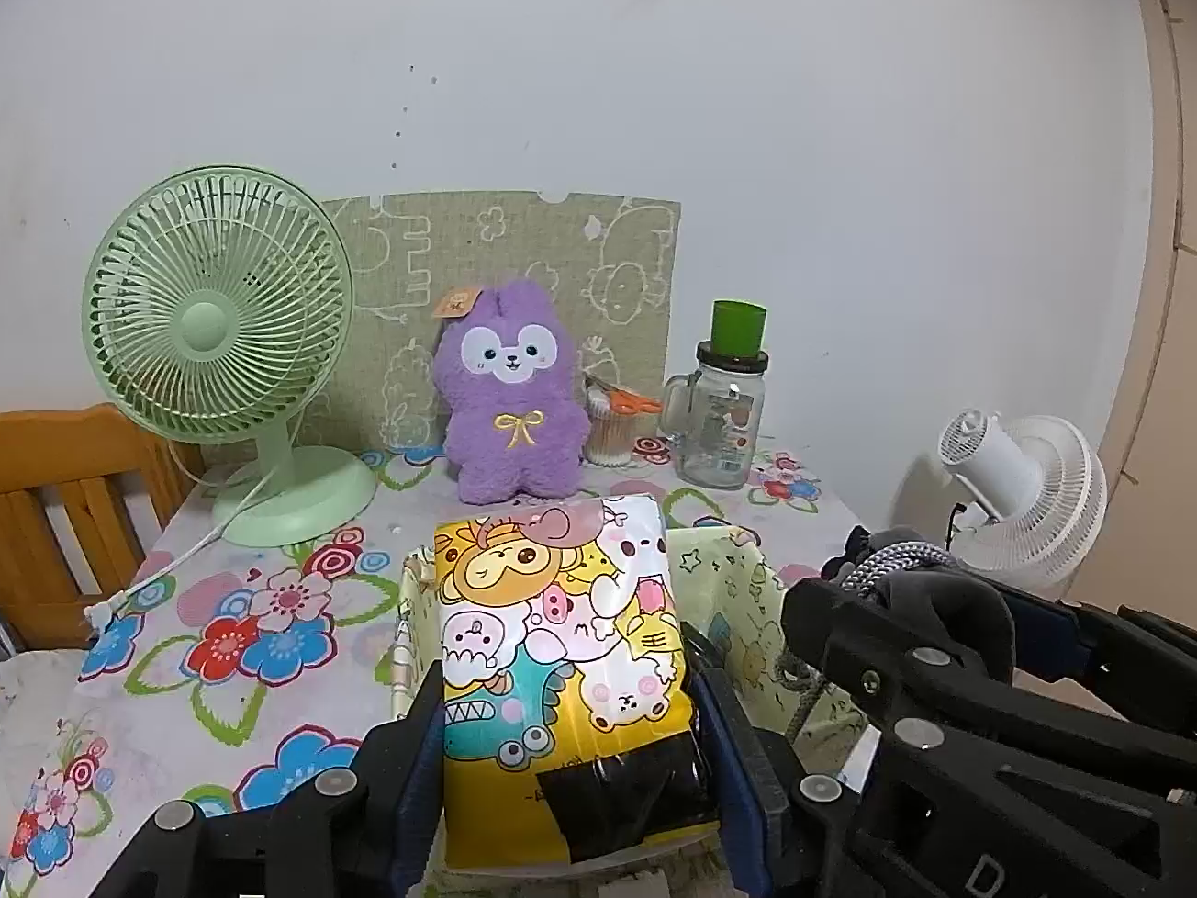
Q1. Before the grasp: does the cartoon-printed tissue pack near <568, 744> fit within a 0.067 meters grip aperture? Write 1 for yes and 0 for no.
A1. 1

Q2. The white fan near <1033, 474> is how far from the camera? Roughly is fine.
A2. Approximately 0.59 meters.

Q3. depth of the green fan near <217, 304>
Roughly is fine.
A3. It's roughly 0.30 meters from the lens.

